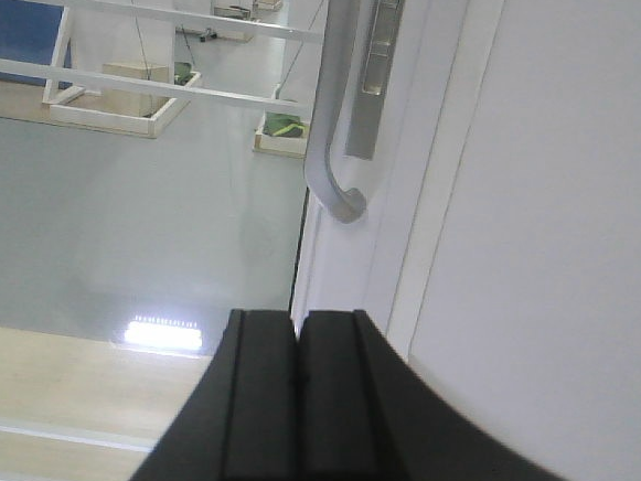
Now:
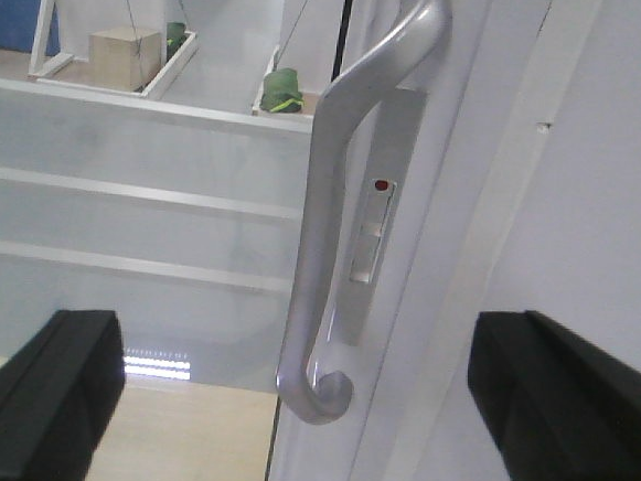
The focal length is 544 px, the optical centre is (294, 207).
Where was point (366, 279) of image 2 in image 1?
[377, 92]
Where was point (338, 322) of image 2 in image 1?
[353, 135]
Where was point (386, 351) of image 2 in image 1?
[394, 168]
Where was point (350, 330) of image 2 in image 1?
[363, 144]
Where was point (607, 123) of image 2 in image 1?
out of view
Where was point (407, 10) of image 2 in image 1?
out of view
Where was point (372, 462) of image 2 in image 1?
[382, 293]
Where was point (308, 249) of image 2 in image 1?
[332, 33]
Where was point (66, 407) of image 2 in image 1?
on the gripper
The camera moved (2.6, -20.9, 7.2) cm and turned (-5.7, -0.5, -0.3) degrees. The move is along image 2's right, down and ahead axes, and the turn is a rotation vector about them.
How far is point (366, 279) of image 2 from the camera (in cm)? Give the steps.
In image 1: (377, 92)
Lens distortion: small
Without the rotation = (377, 92) rotated by (5.7, 0.5, 0.3) degrees = (385, 34)
Shift in y = 34 - 279 = -245 px
Pixels from centre = 34 - 207 = -173 px
Depth = (focal length * move down - pixels from centre * move ahead) / shift = (544 * (-20.9) - (-173) * 7.2) / (-245) = (-11369.6 - (-1245.6)) / (-245) = -10124 / (-245) = 41.3 cm
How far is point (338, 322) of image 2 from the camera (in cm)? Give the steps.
In image 1: (353, 135)
Lens distortion: small
Without the rotation = (353, 135) rotated by (5.7, 0.5, 0.3) degrees = (359, 79)
Shift in y = 79 - 322 = -243 px
Pixels from centre = 79 - 207 = -128 px
Depth = (focal length * move down - pixels from centre * move ahead) / shift = (544 * (-20.9) - (-128) * 7.2) / (-243) = (-11369.6 - (-921.6)) / (-243) = -10448 / (-243) = 43.0 cm
